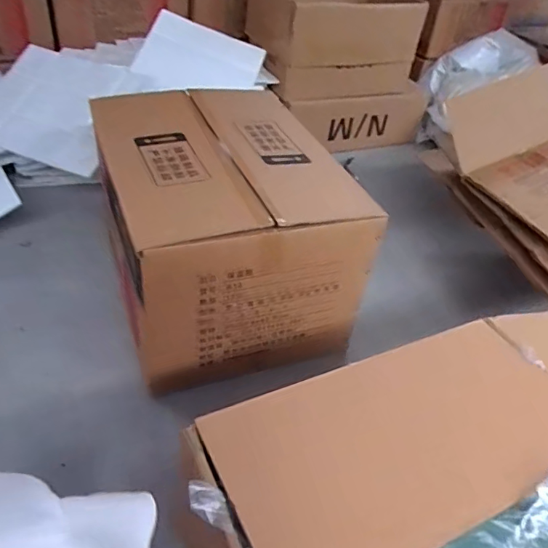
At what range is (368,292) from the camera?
1.598 m

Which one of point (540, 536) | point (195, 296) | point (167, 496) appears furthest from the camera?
point (167, 496)

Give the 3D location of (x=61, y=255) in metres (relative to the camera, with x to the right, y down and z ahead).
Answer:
(-0.605, -0.053, 1.435)

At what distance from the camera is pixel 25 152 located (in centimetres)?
151.9

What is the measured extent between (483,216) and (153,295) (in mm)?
1002

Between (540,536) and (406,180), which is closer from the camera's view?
(540,536)

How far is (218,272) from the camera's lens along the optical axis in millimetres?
979

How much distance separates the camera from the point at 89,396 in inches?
50.87

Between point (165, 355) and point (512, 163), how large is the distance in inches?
44.16

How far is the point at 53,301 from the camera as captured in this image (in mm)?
1413

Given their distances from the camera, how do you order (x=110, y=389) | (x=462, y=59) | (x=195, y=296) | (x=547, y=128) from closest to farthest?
(x=195, y=296)
(x=110, y=389)
(x=547, y=128)
(x=462, y=59)

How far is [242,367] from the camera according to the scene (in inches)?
47.40

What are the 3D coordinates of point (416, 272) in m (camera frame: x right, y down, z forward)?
(0.446, -0.003, 1.566)

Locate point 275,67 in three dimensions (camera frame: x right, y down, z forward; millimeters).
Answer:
(7, -767, 1867)

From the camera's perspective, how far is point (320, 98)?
207.1 cm

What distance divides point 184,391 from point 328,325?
374 millimetres

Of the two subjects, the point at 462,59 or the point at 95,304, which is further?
the point at 462,59

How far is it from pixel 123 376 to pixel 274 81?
1.248 meters

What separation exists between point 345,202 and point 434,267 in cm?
46.9

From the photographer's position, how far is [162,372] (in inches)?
45.64

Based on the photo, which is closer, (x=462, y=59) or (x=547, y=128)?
(x=547, y=128)

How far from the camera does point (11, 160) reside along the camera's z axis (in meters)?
1.576

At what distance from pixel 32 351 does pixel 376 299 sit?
1.006 meters
